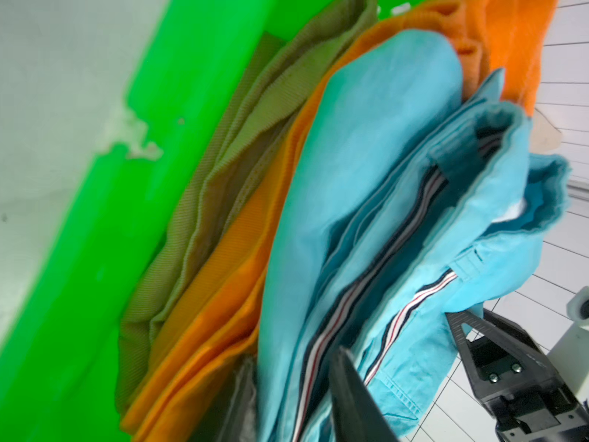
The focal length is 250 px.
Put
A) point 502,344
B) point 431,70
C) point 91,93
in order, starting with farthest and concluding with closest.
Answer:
point 502,344 > point 91,93 > point 431,70

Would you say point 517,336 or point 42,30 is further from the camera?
point 517,336

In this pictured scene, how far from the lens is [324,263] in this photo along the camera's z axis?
0.282ft

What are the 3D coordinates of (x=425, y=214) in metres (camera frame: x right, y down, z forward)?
(0.043, -0.002, 0.086)

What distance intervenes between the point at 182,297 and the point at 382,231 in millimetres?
92

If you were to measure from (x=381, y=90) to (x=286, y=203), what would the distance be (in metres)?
0.042

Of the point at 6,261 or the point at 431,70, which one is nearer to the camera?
the point at 431,70

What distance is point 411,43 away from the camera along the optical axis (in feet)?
0.237

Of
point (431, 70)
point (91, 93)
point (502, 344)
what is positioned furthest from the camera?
point (502, 344)

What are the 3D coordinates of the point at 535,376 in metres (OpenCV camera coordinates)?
(0.193, 0.117, 0.213)

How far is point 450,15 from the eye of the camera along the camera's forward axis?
0.077 metres

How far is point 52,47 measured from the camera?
0.089 m

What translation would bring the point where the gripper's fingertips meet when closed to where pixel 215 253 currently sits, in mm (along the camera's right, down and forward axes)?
(-29, -36, 13)

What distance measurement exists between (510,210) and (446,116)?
0.136 feet

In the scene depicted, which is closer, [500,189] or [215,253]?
[500,189]

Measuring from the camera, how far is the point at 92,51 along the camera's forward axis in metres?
0.097

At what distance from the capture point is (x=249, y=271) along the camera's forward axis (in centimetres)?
9.3

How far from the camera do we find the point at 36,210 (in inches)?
4.08

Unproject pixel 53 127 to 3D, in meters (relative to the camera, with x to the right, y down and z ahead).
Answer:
(-0.102, -0.037, 0.097)

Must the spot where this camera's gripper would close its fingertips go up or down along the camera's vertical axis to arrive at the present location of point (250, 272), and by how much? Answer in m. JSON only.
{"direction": "up", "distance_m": 0.032}

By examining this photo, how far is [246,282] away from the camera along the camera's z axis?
94mm

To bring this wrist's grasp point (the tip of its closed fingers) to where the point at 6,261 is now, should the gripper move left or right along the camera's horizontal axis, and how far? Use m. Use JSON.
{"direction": "left", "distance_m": 0.125}

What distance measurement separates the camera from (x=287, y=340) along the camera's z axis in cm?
8.1

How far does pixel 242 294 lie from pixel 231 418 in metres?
0.039

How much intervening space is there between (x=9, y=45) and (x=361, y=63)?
0.125 meters

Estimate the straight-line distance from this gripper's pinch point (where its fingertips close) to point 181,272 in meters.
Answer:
0.060

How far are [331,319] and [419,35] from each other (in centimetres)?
8.5
